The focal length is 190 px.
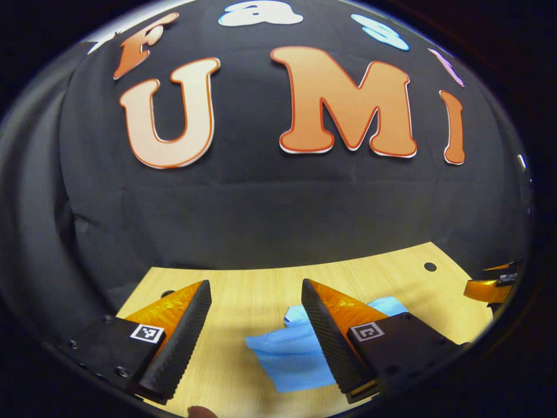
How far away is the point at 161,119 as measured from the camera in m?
0.360

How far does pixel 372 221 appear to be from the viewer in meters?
0.519

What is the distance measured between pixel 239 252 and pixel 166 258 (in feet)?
0.888

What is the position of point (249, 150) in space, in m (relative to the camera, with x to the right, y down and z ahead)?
(-0.064, -0.154, 0.408)

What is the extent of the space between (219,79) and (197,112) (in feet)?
0.362

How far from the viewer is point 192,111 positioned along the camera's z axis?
35.4 cm

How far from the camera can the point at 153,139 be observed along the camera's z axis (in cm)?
38.1

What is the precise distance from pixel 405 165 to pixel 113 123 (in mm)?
924

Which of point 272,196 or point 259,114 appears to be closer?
point 259,114

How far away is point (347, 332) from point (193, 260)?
576 millimetres

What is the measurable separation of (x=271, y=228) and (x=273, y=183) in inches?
5.44

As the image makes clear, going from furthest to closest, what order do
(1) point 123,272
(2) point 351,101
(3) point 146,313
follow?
(1) point 123,272 > (2) point 351,101 > (3) point 146,313

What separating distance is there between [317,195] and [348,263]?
326 millimetres

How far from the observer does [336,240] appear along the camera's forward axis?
1.752 ft

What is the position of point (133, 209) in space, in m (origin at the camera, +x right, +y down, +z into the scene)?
(-0.453, -0.002, 0.456)

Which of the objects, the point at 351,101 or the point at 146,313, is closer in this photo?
the point at 146,313

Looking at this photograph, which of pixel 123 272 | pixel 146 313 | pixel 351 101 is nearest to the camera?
pixel 146 313

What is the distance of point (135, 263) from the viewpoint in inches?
19.97

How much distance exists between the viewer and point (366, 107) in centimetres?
36.3

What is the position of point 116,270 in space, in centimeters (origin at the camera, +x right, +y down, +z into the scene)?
(-58.0, 25.8, 44.5)

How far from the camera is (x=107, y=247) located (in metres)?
0.420

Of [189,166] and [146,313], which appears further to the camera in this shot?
[189,166]

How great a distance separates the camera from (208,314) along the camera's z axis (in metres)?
0.404
